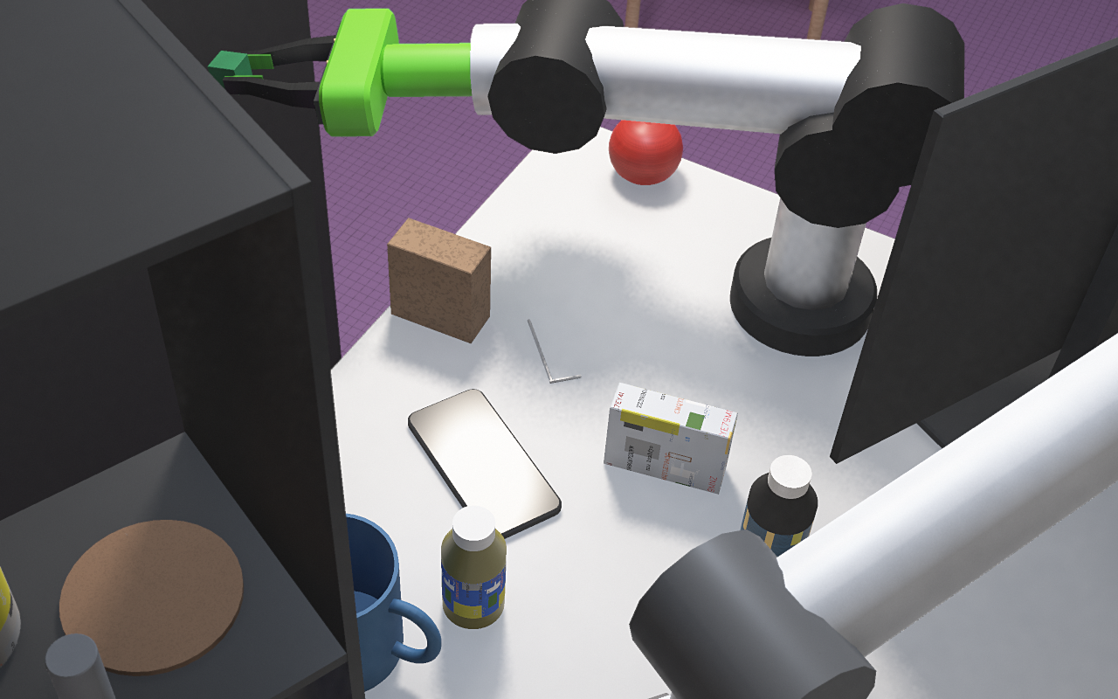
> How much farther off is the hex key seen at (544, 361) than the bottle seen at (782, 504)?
20 cm farther.
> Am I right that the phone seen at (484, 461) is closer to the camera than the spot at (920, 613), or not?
no
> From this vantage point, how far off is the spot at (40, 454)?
Looks like 146 cm.
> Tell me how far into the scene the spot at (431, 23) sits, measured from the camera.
Around 319 cm.
